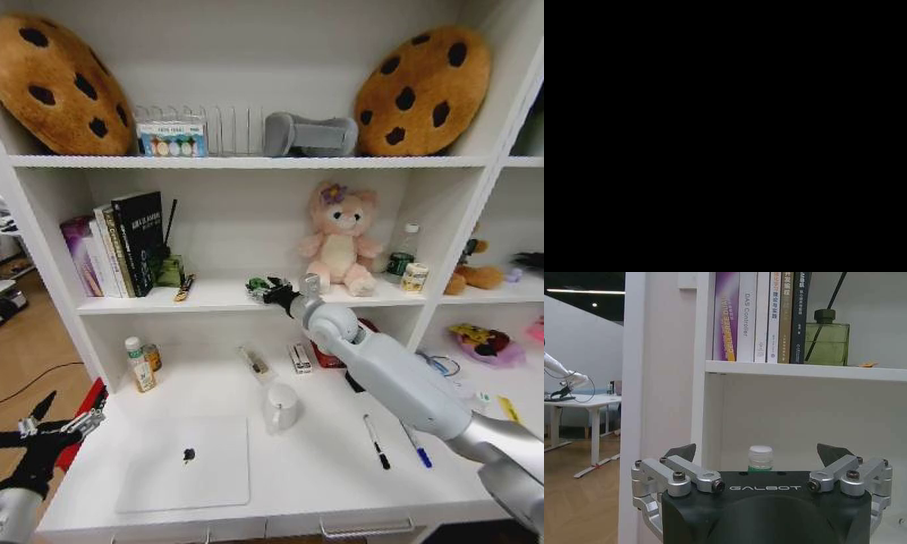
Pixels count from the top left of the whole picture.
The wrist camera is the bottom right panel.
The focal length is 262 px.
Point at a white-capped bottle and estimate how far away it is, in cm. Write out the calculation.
Location: (760, 458)
Edge pixels: (748, 458), (773, 458)
Span in the image = 773 - 748 = 25 px
Real span ≈ 4.1 cm
Depth = focal length * real span / span in the image = 262 * 4.1 / 25 = 43.0 cm
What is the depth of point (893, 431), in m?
0.627
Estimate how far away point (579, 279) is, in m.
5.503
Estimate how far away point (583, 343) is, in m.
4.076
